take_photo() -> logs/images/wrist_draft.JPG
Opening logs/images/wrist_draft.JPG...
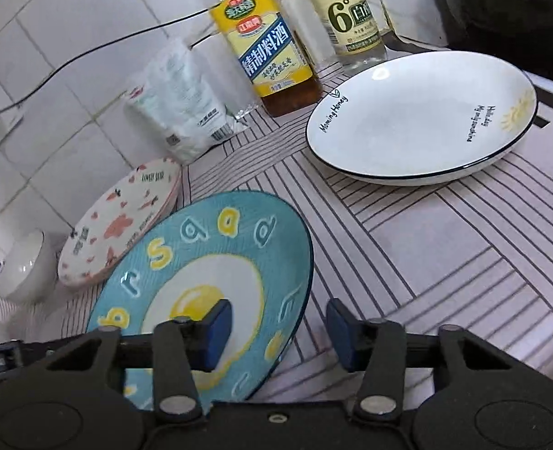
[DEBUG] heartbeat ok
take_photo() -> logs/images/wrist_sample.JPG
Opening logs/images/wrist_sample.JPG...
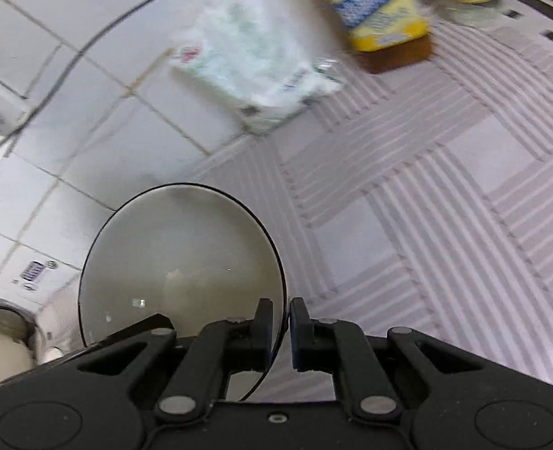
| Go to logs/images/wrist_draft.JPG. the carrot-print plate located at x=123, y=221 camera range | 0.40 m |
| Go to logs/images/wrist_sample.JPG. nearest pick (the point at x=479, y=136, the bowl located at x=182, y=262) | the bowl located at x=182, y=262 |
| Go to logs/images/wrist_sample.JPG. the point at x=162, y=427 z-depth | 0.05 m |
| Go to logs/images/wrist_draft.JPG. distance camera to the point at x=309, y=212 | 0.26 m |
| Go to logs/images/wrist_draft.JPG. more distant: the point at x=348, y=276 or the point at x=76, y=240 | the point at x=76, y=240 |
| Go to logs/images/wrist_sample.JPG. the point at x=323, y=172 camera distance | 0.29 m |
